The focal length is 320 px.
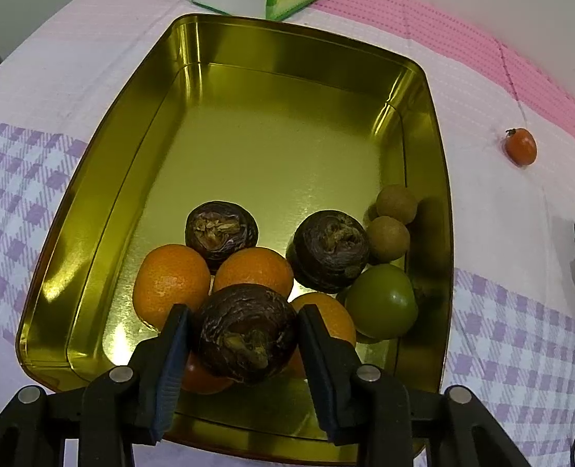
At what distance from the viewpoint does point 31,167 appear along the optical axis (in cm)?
16.7

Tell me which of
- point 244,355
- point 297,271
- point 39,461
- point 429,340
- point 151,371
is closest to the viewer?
point 39,461

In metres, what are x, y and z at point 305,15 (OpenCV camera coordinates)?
(0.027, -0.225, 0.276)

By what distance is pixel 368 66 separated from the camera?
0.202m

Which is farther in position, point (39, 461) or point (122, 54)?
point (122, 54)

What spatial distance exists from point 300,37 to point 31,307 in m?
0.223

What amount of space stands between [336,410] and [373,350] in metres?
0.099

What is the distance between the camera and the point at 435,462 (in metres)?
0.058

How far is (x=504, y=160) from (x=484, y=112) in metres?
0.058

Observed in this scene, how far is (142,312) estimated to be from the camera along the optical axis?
0.395 ft

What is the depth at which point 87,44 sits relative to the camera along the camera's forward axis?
0.222 metres

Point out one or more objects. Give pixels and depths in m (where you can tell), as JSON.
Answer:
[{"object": "green fruit", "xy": [382, 300], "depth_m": 0.139}, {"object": "gold metal tray", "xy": [123, 169], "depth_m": 0.165}, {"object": "dark purple wrinkled fruit", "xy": [247, 333], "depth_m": 0.101}, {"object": "small red-orange fruit", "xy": [521, 146]}]

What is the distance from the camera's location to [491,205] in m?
0.214

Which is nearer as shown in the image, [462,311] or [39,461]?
[39,461]

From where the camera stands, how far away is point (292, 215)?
0.598 feet

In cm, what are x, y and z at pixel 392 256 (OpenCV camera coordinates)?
(5.6, 1.2, 16.4)

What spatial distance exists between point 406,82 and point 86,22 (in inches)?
12.76

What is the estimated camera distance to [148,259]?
0.418 ft
